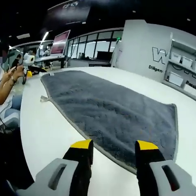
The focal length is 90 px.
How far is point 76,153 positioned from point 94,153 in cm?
5.9

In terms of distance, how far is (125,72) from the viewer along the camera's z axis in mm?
1023

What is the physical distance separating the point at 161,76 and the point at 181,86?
724 millimetres

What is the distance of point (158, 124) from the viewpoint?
180 mm

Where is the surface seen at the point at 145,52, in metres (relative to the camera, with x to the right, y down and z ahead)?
(1.414, -1.463, 2.160)

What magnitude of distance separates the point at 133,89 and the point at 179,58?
205.4 centimetres

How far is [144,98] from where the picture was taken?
0.32m

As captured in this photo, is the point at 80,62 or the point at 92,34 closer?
the point at 80,62

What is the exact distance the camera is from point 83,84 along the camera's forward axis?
394 mm

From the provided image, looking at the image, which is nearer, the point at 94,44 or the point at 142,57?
the point at 142,57

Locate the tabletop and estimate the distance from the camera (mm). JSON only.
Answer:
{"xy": [42, 126], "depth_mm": 153}

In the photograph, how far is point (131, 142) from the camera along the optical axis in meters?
0.14

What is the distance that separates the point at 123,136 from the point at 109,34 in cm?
466.3

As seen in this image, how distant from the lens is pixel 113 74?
762 mm

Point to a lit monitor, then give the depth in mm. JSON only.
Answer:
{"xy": [59, 42], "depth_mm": 653}

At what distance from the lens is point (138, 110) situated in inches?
9.27

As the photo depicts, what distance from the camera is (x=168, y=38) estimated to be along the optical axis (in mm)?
1445

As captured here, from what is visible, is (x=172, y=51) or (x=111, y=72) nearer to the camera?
(x=111, y=72)

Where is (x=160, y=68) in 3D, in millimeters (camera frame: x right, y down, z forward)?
(1809, -916, 1984)
